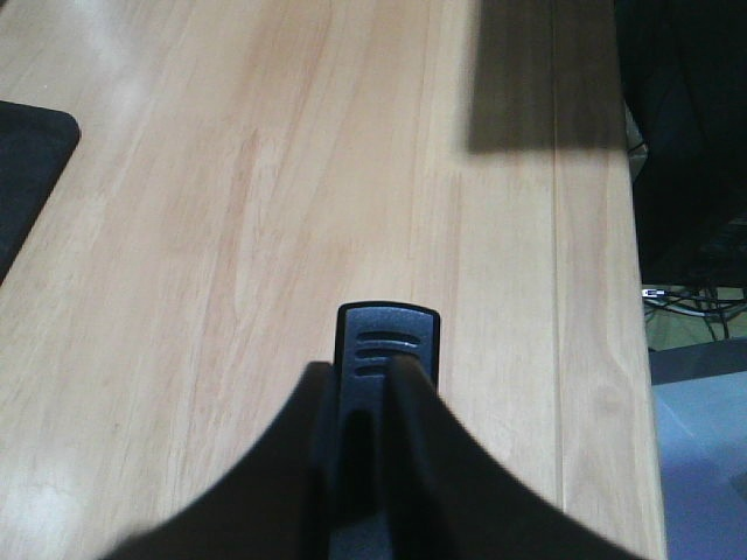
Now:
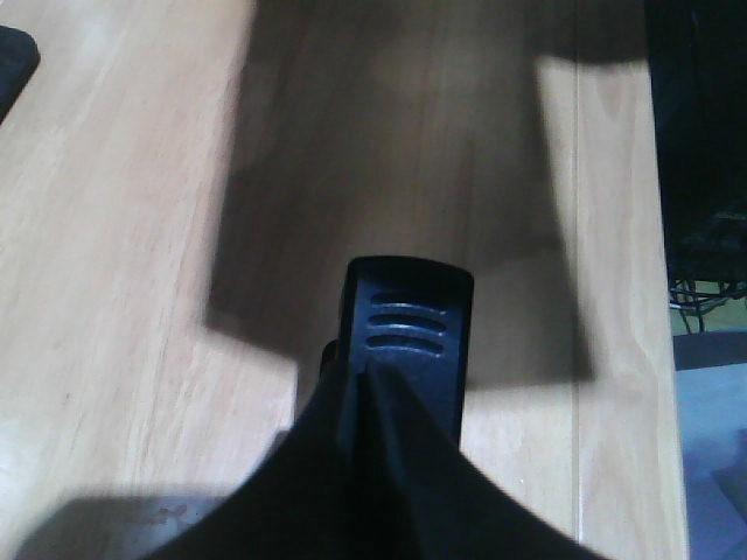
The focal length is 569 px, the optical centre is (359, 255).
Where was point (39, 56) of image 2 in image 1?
[79, 133]
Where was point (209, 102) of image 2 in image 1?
[227, 162]
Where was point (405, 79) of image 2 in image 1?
[398, 131]
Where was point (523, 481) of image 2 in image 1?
hidden
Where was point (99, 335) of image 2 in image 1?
[141, 372]
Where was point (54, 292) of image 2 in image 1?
[101, 337]
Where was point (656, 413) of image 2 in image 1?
[633, 422]
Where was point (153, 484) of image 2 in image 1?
[190, 500]
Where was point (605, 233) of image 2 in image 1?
[582, 260]
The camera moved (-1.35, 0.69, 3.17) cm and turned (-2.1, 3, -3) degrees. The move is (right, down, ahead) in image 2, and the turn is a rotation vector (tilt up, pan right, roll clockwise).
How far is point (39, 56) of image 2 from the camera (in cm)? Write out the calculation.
Same point in image 1: (79, 133)
Lens distortion: small
Corrected for the turn = (79, 133) rotated by (2.1, -3, 3) degrees = (46, 91)
Parallax in y = 91 − 56 = 35 px
Pixels from centre = 91 − 255 = -164 px
Depth = (focal length × move down − pixels from centre × move ahead) ÷ parallax = (569 × 0.69 − (-164) × 3.17) ÷ 35 = (392.61 − (-519.88)) ÷ 35 = 912.49 ÷ 35 = 26.1 cm
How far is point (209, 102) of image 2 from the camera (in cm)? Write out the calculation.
Same point in image 1: (227, 162)
Lens distortion: small
Corrected for the turn = (227, 162) rotated by (2.1, -3, 3) degrees = (200, 131)
Parallax in y = 131 − 102 = 29 px
Pixels from centre = 131 − 255 = -124 px
Depth = (focal length × move down − pixels from centre × move ahead) ÷ parallax = (569 × 0.69 − (-124) × 3.17) ÷ 29 = (392.61 − (-393.08)) ÷ 29 = 785.69 ÷ 29 = 27.1 cm
